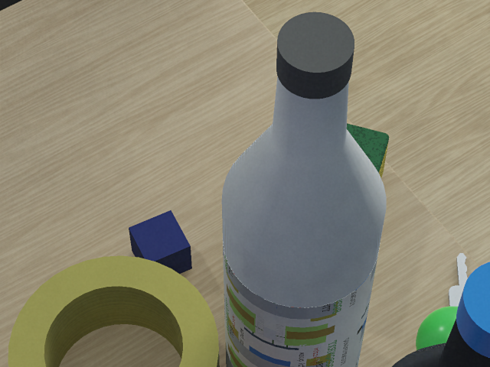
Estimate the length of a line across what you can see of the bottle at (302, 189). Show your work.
True size ≈ 7.4 cm
Edges: (223, 189), (384, 189)
Size in the image = 384 − 223 = 161 px
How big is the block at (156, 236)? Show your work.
True size ≈ 3.1 cm
Edges: (149, 219), (169, 267)
Size in the image = √((169 − 149)² + (267 − 219)²) = 52 px
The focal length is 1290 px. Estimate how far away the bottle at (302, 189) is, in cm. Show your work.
Distance from the camera = focal length × true size / size in the image = 1290 × 7.4 / 161 = 59.3 cm
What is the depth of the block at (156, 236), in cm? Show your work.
Distance from the camera = focal length × true size / size in the image = 1290 × 3.1 / 52 = 76.9 cm
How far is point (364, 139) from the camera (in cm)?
79.1
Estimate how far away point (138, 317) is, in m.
0.758
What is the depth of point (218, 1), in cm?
90.3
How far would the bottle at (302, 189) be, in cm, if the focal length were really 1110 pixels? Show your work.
Distance from the camera = focal length × true size / size in the image = 1110 × 7.4 / 161 = 51.0 cm
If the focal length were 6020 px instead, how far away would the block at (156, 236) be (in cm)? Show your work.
Distance from the camera = focal length × true size / size in the image = 6020 × 3.1 / 52 = 358.9 cm
